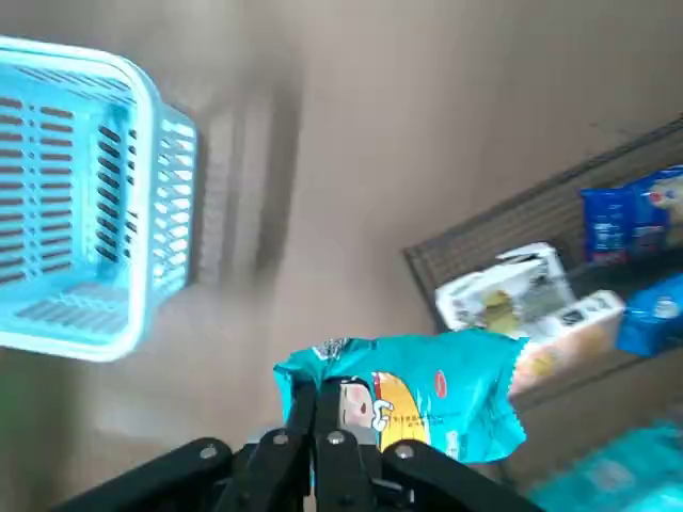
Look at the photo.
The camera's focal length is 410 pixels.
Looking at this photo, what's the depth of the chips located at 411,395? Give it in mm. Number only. 151
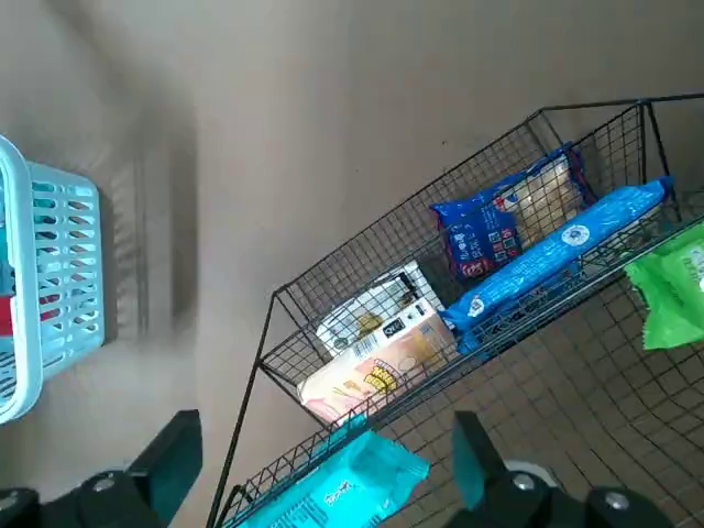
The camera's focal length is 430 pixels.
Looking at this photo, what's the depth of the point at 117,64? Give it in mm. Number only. 588
